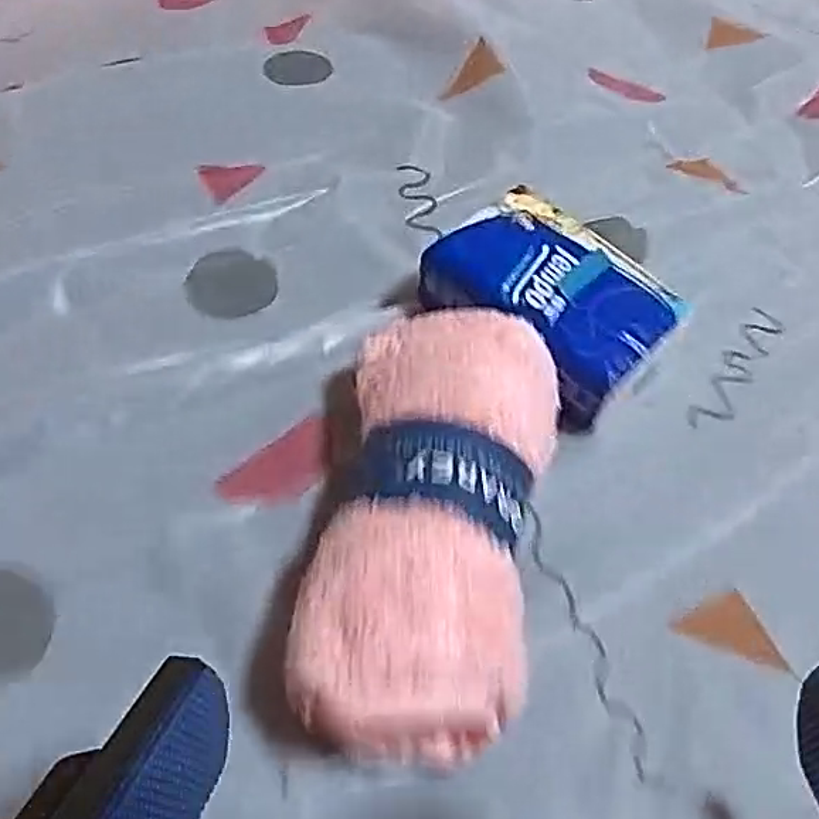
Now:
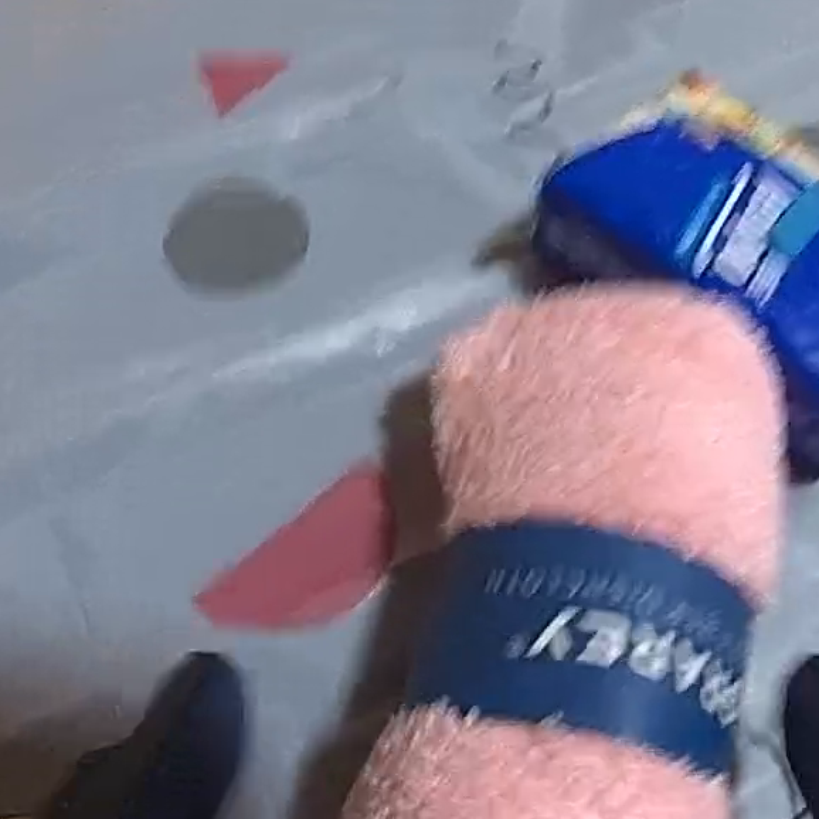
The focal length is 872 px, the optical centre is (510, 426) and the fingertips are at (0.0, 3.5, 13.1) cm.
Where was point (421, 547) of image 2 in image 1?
[346, 456]
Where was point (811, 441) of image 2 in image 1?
[580, 403]
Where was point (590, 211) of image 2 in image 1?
[451, 269]
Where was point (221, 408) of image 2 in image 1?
[227, 382]
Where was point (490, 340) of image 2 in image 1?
[390, 338]
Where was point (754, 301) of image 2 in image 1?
[547, 318]
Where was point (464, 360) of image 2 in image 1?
[374, 349]
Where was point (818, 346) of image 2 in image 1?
[585, 345]
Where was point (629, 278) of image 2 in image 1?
[471, 306]
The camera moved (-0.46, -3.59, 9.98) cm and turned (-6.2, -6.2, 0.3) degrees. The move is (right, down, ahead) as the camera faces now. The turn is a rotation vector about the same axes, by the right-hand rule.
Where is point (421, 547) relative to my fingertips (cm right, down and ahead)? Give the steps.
Match in image 1: (346, 456)
Lens distortion: small
Corrected for the turn = (346, 456) rotated by (6.2, 6.2, -0.3) degrees = (442, 362)
Parallax in y = 362 − 547 = -185 px
Pixels from centre = 362 − 426 = -64 px
Depth = (focal length × move down − pixels from centre × move ahead) / parallax = (872 × (-3.59) − (-64) × 9.98) / (-185) = (-3130.48 − (-638.72)) / (-185) = -2491.76 / (-185) = 13.5 cm
Right of the camera = (x − centre x) × depth / focal length = (421 − 510) × 13.5 / 872 = -1.4 cm
Down from the camera = (y − centre y) × depth / focal length = (547 − 426) × 13.5 / 872 = 1.9 cm
From the fingertips = (right, down, depth) − fingertips = (-1.4, 1.9, 13.5) − (0.0, 3.5, 13.1) = (-1.4, -1.6, 0.4) cm
Would closing now pinch that exact spot? maybe
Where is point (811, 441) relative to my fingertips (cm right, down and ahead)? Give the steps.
Match in image 1: (580, 403)
Lens distortion: small
Corrected for the turn = (580, 403) rotated by (6.2, 6.2, -0.3) degrees = (677, 306)
Parallax in y = 306 − 441 = -135 px
Pixels from centre = 306 − 426 = -120 px
Depth = (focal length × move down − pixels from centre × move ahead) / parallax = (872 × (-3.59) − (-120) × 9.98) / (-135) = (-3130.48 − (-1197.6)) / (-135) = -1932.88 / (-135) = 14.3 cm
Right of the camera ≈ 5.2 cm
Down from the camera ≈ 0.3 cm
From the fingertips = (right, down, depth) − fingertips = (5.2, 0.3, 14.3) − (0.0, 3.5, 13.1) = (5.2, -3.2, 1.2) cm
Would closing now pinch that exact spot? no
